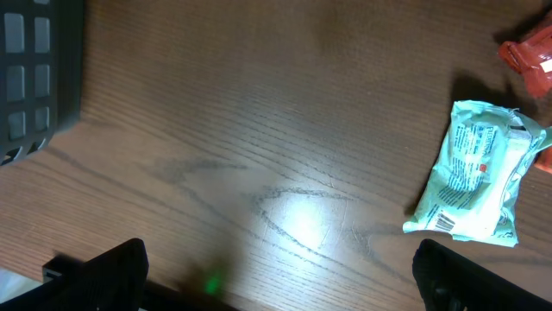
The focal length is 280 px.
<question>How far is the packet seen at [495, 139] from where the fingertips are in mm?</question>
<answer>The distance from the fingertips to the packet seen at [495, 139] is 187 millimeters.</answer>
